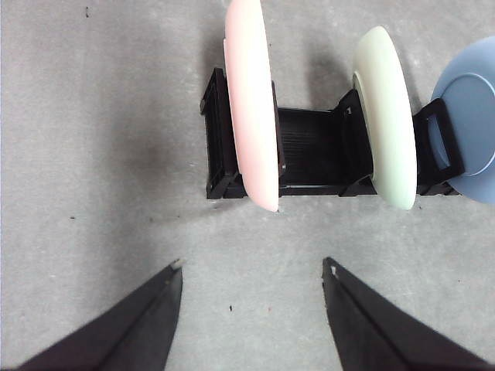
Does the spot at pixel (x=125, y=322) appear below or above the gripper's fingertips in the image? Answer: Below.
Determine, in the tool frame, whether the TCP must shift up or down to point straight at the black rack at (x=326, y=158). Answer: Down.
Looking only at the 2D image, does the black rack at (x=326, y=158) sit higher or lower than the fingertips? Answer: Higher.
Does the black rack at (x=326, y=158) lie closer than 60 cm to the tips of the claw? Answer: Yes.
